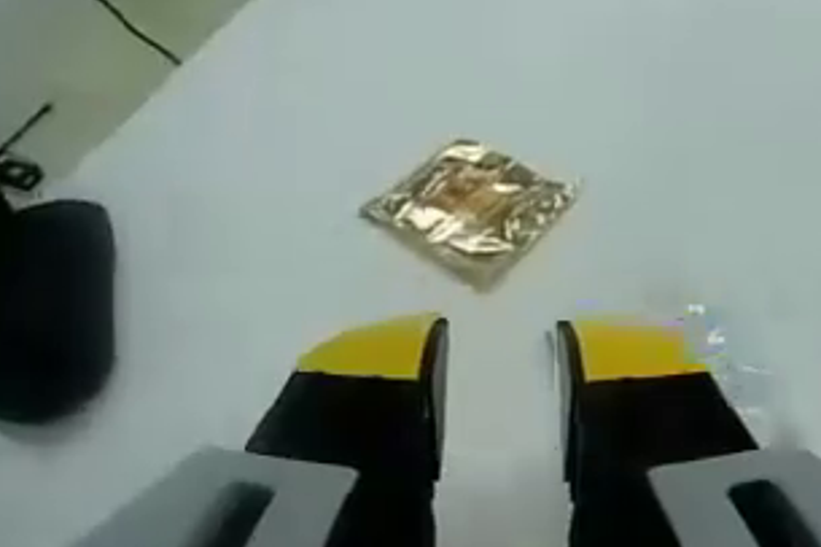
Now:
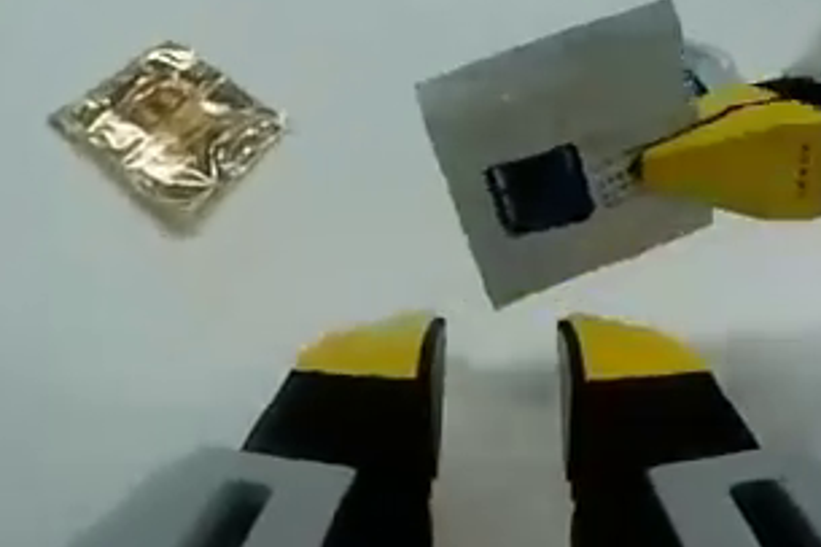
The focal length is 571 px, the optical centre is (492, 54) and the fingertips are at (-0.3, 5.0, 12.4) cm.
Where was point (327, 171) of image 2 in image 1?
[615, 229]
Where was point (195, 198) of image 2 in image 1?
[496, 260]
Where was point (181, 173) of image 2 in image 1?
[481, 242]
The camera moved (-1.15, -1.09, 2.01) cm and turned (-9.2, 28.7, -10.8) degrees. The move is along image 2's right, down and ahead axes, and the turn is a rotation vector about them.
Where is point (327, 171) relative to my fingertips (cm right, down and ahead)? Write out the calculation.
In image 1: (615, 229)
Lens distortion: too large to triangulate
Depth ~ 18.6 cm
Right of the camera ~ -5.6 cm
Down from the camera ~ 4.0 cm
Offset = (right, down, depth) - fingertips = (-5.6, 4.0, 18.6) - (-0.3, 5.0, 12.4) = (-5.3, -1.0, 6.2) cm
Between the fingers? no
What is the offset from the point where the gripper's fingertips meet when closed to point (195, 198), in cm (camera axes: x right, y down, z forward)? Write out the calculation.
In image 1: (496, 260)
Lens distortion: too large to triangulate
Depth ~ 15.0 cm
Right of the camera ~ -8.9 cm
Down from the camera ~ 4.3 cm
Offset = (right, down, depth) - fingertips = (-8.9, 4.3, 15.0) - (-0.3, 5.0, 12.4) = (-8.6, -0.7, 2.6) cm
Between the fingers? no
